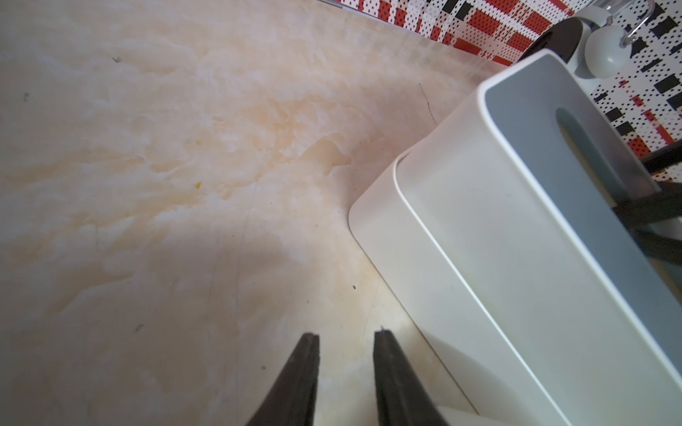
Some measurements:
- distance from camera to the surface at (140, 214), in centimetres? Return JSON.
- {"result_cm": 12.4}
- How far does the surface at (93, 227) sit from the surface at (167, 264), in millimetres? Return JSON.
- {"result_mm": 36}
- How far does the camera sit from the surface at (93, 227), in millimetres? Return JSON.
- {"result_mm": 114}
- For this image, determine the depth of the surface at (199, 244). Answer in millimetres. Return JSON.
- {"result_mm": 130}
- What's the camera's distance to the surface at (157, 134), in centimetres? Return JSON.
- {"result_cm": 14.3}
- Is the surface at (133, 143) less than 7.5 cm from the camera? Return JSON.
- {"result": false}
